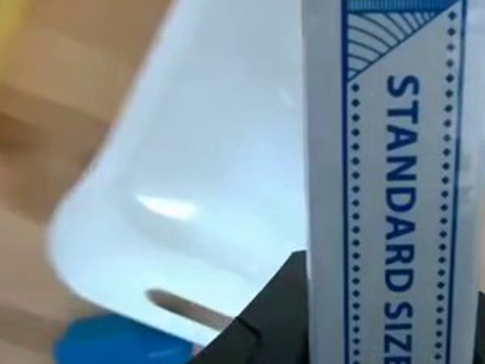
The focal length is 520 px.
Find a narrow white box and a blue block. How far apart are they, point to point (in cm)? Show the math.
Narrow white box: pixel (396, 21), depth ≈ 5.2 cm
Blue block: pixel (115, 353), depth ≈ 24.7 cm
Offset across the image ≈ 14.2 cm
Depth offset = 24.7 − 5.2 = 19.5 cm
Straight-line distance = √(offset across the image² + depth offset²) = √(14.2² + 19.5²) = 24.1 cm
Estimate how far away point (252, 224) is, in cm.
26.7
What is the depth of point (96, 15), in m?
0.24
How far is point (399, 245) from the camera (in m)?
0.06
